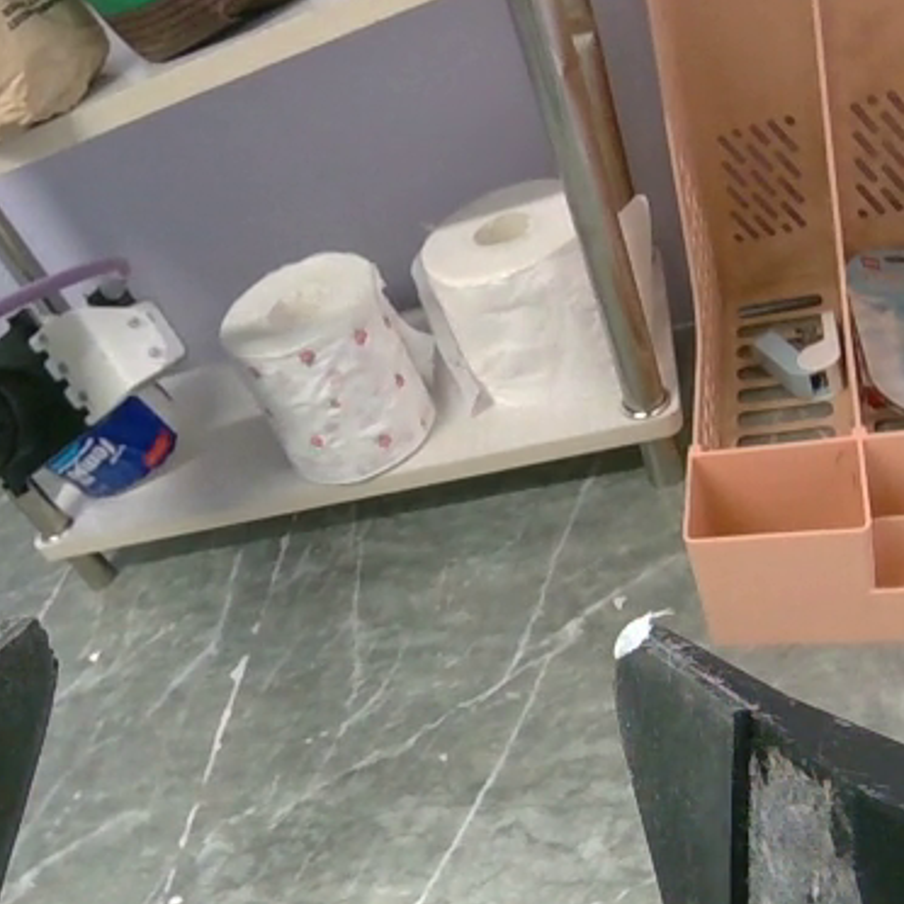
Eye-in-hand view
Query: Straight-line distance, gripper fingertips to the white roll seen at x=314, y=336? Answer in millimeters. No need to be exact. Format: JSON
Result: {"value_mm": 446}
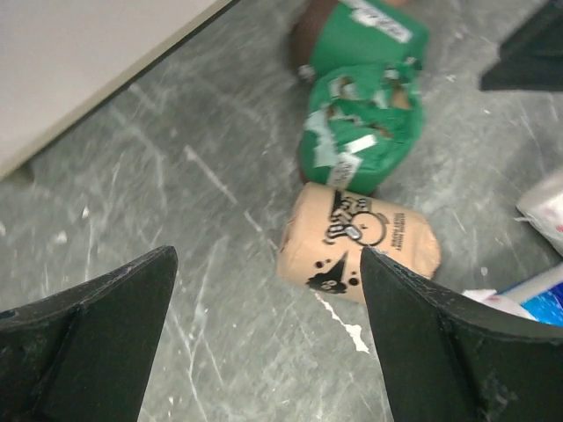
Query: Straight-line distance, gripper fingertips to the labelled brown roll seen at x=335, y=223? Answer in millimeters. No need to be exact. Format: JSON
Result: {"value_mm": 173}
